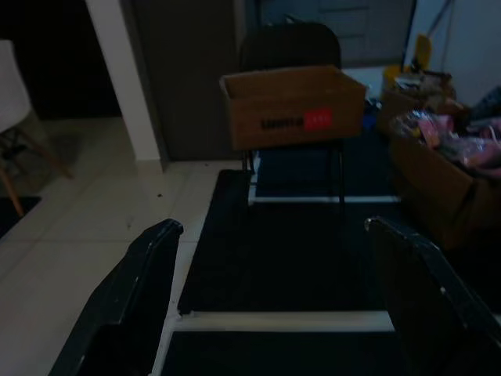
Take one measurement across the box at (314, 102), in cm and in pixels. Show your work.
Physical size ≈ 41.8 cm
Edges: (229, 113), (364, 97)
Apparent size = √((364 - 229)² + (113 - 97)²) = 136 px
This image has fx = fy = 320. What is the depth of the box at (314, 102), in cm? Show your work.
Depth = focal length · physical size / apparent size = 320 · 41.8 / 136 = 98.4 cm
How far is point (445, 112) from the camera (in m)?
1.412
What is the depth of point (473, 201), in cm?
94.4
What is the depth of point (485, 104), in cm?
118.1
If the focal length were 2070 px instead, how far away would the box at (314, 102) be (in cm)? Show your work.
Depth = focal length · physical size / apparent size = 2070 · 41.8 / 136 = 636.2 cm
